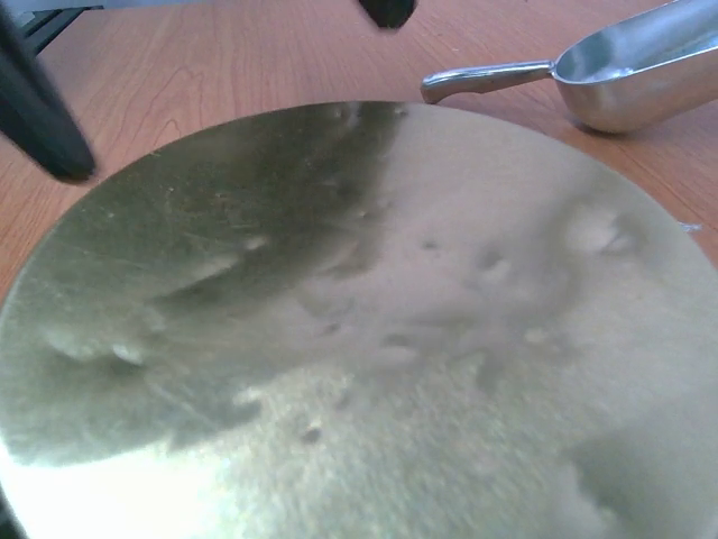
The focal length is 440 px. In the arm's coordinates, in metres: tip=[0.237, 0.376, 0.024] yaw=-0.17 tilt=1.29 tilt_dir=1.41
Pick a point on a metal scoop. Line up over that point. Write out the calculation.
Metal scoop: at (666, 49)
Where the gripper would land: (364, 424)
Gap right in the picture ≈ 0.136 m
Gap up in the picture ≈ 0.164 m
Picture right, in the arm's axes = (cos(yaw), sin(yaw)) = (cos(-0.17), sin(-0.17)) = (0.986, -0.169)
Picture up, in the arm's axes = (-sin(yaw), cos(yaw)) = (0.169, 0.986)
Move = gap right × picture right + gap up × picture up = 0.136 × (0.986, -0.169) + 0.164 × (0.169, 0.986) = (0.162, 0.139) m
Goal = tip + move = (0.237, 0.376) + (0.162, 0.139) = (0.399, 0.515) m
Length of the move = √(0.162² + 0.139²) = 0.213 m
Lined up already (within 0.02 m)? 0.213 ≥ 0.02, so no
